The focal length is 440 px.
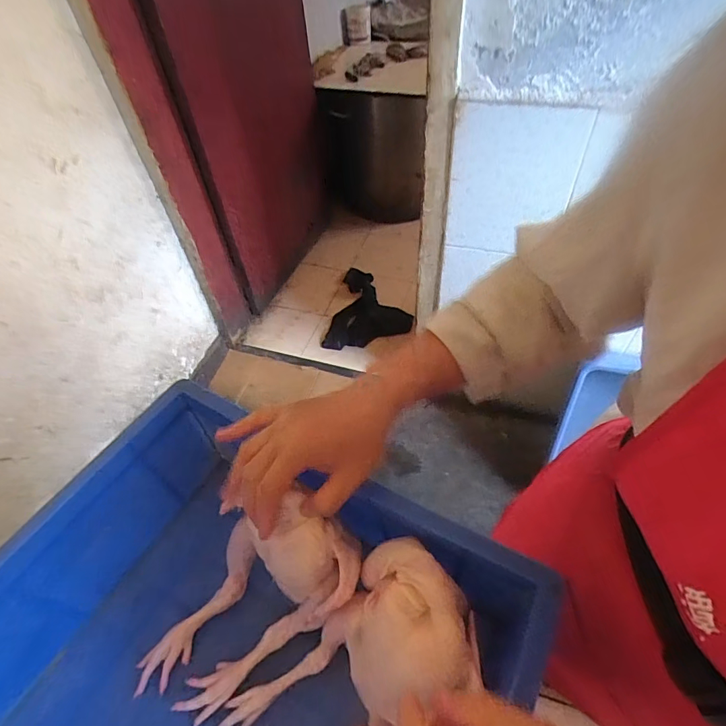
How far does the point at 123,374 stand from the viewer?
4.208ft

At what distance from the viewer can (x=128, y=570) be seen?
48.5 cm

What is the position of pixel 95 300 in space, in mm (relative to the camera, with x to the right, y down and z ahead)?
(-683, -161, 1130)

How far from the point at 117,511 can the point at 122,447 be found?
7.2 cm

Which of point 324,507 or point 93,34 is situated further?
point 93,34

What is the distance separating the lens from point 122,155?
3.531 ft

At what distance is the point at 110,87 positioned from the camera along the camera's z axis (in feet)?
3.220

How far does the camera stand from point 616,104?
0.817 meters

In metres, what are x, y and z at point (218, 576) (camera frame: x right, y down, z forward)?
(-0.156, 0.231, 0.478)

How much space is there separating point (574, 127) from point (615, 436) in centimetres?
70.0

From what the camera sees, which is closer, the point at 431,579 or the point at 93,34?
the point at 431,579

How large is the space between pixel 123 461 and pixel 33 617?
0.149m

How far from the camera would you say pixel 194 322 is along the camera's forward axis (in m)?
1.558

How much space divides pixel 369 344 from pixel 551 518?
1368mm

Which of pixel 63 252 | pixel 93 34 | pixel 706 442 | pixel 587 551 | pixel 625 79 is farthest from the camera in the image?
pixel 63 252

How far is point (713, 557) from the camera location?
0.219 meters

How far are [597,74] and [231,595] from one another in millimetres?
1018

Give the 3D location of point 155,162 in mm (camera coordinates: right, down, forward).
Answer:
(-542, -523, 1152)

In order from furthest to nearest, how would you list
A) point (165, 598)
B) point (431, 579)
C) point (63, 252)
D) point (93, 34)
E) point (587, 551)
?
1. point (63, 252)
2. point (93, 34)
3. point (165, 598)
4. point (587, 551)
5. point (431, 579)

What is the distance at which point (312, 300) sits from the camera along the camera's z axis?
1.904 metres

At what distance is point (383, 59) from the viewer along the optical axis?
2.321 meters

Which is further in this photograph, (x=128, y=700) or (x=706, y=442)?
(x=128, y=700)

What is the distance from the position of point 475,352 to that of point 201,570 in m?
0.379
